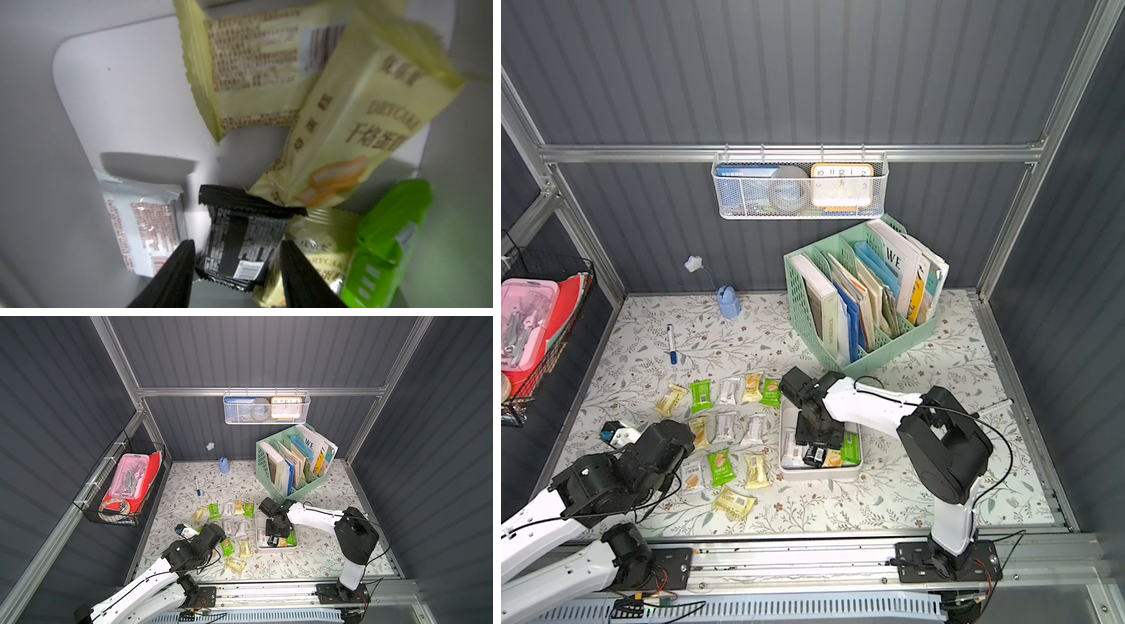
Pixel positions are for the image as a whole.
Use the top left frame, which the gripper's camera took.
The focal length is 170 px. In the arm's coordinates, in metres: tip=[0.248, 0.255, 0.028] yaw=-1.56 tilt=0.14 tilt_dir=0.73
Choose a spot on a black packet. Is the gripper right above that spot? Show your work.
Black packet: pixel (245, 227)
Where the gripper would land: (239, 249)
Gap right in the image ~ 0.003 m
Gap up in the image ~ 0.017 m
Image right, in the arm's axes = (cos(yaw), sin(yaw)) = (cos(-1.56), sin(-1.56)) = (0.011, -1.000)
Image up, in the arm's axes = (-sin(yaw), cos(yaw)) = (1.000, 0.011)
Move = gap right * image right + gap up * image up = 0.003 * (0.011, -1.000) + 0.017 * (1.000, 0.011) = (0.017, -0.003) m
Target = tip + move = (0.248, 0.255) + (0.017, -0.003) = (0.265, 0.252) m
Distance to move = sqrt(0.017**2 + (-0.003)**2) = 0.017 m
Lined up (within 0.02 m)? 0.017 < 0.02, so yes
